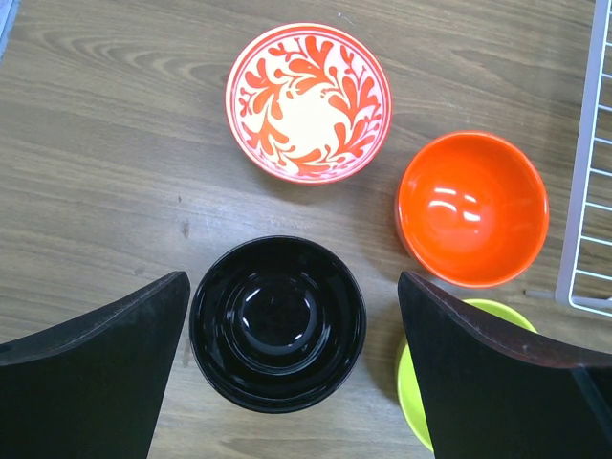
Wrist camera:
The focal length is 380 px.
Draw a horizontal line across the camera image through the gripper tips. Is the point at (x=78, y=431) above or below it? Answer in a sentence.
The point at (x=78, y=431) appears below the gripper tips in the camera image.

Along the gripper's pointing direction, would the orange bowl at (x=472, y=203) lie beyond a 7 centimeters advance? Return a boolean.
true

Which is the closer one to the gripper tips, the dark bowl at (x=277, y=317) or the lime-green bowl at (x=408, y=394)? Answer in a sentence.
Out of the dark bowl at (x=277, y=317) and the lime-green bowl at (x=408, y=394), the TCP is closer to the dark bowl.

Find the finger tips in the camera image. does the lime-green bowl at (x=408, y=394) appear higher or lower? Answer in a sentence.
The lime-green bowl at (x=408, y=394) is lower in the camera image.

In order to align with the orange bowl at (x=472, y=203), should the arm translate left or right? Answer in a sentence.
To line up with the orange bowl at (x=472, y=203), the gripper must shift right.

